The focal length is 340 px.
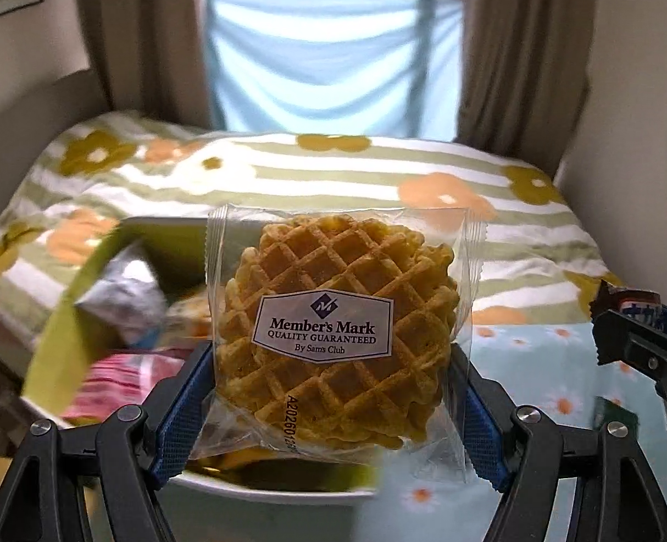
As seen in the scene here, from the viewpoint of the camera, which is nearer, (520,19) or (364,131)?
(520,19)

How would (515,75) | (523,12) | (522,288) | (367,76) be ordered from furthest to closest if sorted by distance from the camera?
(367,76) > (515,75) > (523,12) > (522,288)

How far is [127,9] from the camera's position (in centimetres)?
85.8

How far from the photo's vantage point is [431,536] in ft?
0.777

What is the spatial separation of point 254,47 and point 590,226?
1528 mm

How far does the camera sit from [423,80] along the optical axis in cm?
125.0

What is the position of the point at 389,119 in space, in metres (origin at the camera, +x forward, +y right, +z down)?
(1.388, 0.253, -0.677)

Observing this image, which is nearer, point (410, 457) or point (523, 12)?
point (410, 457)

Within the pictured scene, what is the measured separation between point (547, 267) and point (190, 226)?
82.0 centimetres

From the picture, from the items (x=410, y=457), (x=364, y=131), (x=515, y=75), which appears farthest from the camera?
(x=364, y=131)

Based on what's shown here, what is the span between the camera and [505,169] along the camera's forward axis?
1091 millimetres

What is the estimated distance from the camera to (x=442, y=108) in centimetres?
132.9

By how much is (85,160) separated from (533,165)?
1761mm

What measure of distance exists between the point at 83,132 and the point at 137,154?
28.6 centimetres

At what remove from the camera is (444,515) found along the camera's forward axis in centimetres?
25.1

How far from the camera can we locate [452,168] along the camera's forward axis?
3.427 ft

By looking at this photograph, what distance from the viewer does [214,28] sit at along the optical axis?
3.622 feet

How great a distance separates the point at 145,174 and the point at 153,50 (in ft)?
2.189

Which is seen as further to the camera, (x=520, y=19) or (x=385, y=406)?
(x=520, y=19)

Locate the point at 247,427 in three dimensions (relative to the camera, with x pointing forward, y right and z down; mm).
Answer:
(101, -28, 52)

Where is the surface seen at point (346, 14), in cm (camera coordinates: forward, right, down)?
(107.3, 5.7, -102.8)

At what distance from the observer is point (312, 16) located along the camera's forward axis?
108.2cm

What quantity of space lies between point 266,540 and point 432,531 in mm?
156
